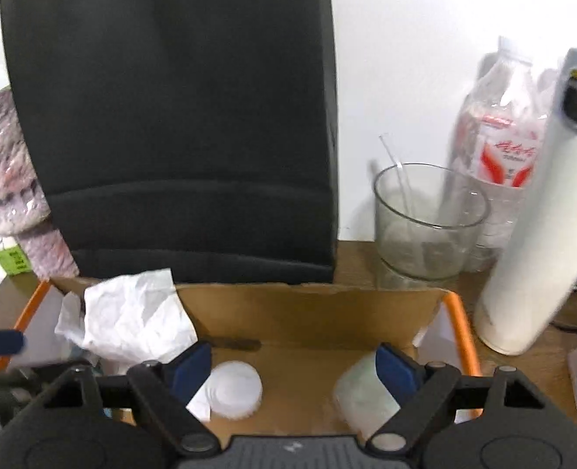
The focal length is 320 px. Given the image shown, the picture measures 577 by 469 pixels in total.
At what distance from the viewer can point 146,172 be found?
20.4cm

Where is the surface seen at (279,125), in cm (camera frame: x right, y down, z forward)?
(-0.5, -5.8, 16.8)

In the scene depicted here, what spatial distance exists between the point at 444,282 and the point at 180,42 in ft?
0.76

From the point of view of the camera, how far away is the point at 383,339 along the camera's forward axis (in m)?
0.22

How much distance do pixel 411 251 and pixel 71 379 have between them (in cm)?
20.0

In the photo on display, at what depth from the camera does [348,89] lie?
25.0 cm

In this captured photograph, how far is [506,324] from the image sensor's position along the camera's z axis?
0.20 meters

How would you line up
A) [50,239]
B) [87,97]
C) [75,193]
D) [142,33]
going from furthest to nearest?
[50,239] → [75,193] → [87,97] → [142,33]

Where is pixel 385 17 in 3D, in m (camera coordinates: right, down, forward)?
(0.073, -0.171, 0.204)

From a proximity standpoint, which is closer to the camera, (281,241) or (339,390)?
(339,390)

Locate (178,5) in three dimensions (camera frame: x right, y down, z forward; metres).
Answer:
(-0.058, -0.123, 0.134)

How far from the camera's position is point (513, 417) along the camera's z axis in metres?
0.05

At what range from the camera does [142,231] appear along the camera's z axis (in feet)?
0.78

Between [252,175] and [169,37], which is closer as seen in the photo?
[169,37]

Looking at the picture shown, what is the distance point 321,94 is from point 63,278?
245 millimetres

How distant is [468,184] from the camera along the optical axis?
0.24m

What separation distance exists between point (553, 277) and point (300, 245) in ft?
0.57

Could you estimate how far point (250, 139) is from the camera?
0.18 meters

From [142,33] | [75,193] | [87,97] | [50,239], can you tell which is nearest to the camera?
[142,33]

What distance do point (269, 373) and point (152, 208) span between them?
0.15 m

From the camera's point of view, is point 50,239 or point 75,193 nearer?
point 75,193

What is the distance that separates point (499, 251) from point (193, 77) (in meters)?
0.29

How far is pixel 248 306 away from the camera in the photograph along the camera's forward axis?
214 millimetres
